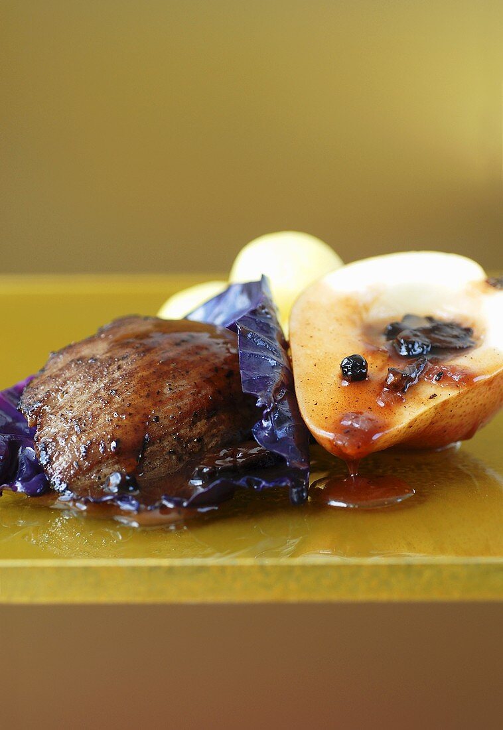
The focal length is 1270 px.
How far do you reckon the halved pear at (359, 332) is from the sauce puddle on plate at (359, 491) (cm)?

5.4 centimeters

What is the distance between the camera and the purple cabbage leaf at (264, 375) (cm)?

33.5 centimeters

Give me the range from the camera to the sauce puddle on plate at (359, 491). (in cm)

32.8 centimeters

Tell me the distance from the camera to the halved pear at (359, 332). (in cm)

36.2 centimeters

